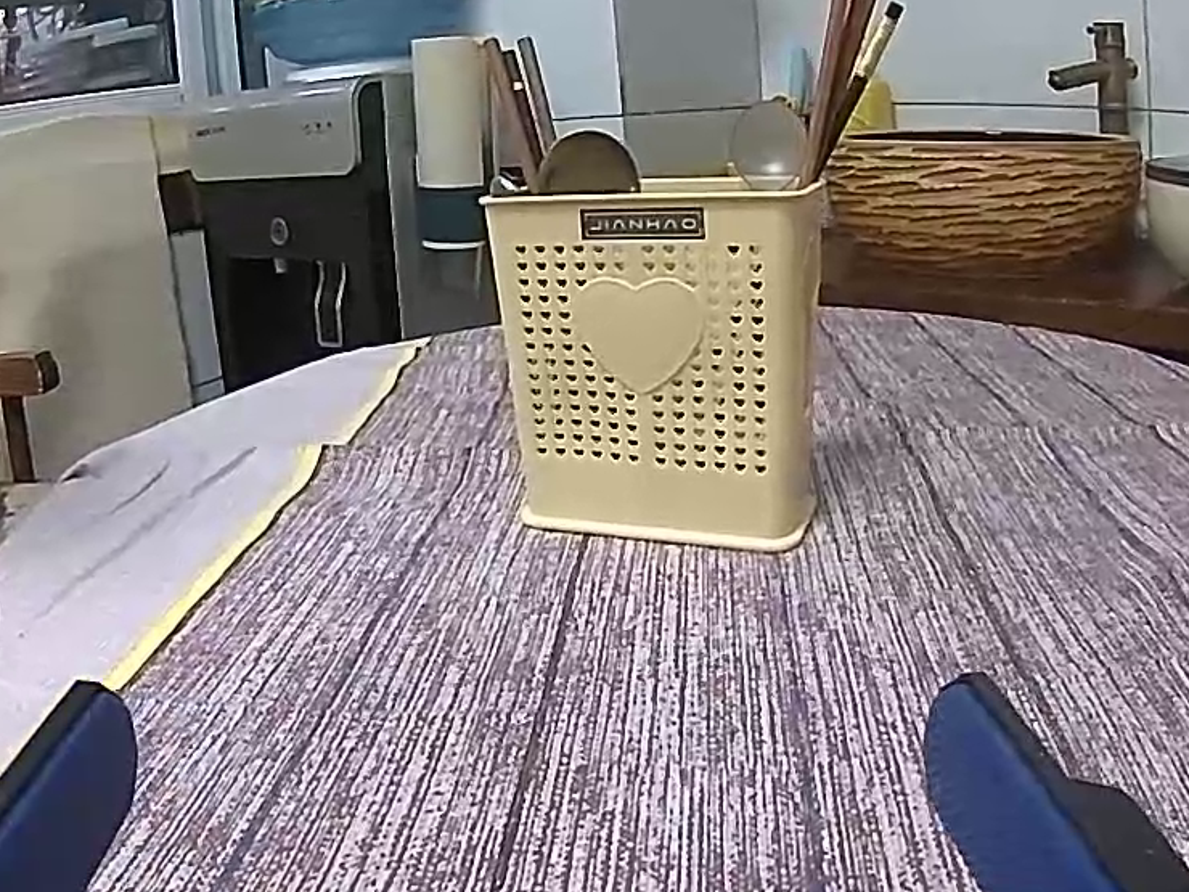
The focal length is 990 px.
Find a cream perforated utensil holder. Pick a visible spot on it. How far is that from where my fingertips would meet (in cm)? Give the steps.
Where the fingertips would meet: pixel (538, 677), depth ≈ 12.9 cm
Cream perforated utensil holder: pixel (656, 320), depth ≈ 40.2 cm
Ahead = object depth - fingertip depth = 40.2 - 12.9 = 27.3 cm
Right of the fingertips ≈ 5.0 cm
Down from the fingertips ≈ -7.1 cm
Distance = sqrt(ahead^2 + right^2 + down^2) = sqrt(27.3^2 + 5.0^2 + (-7.1)^2) = 28.6 cm
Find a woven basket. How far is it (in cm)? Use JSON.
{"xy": [932, 196], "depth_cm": 91.4}
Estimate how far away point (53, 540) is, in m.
0.47
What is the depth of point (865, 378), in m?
0.64
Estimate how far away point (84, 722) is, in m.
0.10
